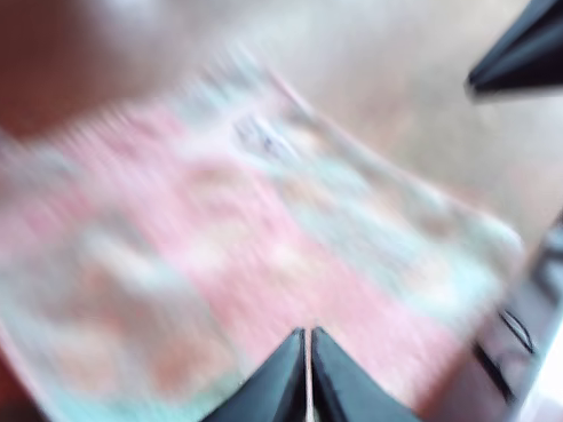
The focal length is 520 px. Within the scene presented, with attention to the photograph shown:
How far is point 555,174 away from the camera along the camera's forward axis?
378 mm

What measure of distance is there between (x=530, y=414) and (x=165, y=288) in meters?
0.192

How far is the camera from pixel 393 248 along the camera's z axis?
0.992ft

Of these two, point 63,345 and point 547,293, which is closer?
point 63,345

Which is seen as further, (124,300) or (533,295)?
(533,295)

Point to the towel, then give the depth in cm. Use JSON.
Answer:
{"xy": [227, 248], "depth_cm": 27.7}

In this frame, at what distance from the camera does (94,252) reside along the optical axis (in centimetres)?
26.0

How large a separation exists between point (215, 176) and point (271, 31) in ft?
0.540

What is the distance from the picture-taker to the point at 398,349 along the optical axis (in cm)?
26.0

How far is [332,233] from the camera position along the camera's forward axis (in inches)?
11.79

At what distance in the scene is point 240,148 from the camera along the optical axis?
1.075ft

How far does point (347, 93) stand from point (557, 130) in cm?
17.4

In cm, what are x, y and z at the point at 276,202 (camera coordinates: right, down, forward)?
(-0.3, -0.5, 30.5)

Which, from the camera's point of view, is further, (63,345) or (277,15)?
(277,15)

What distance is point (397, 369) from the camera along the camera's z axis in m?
0.253

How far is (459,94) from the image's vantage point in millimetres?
416

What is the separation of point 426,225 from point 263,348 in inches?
5.39

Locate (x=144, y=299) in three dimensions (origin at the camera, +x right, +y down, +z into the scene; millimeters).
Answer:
(-66, 43, 250)
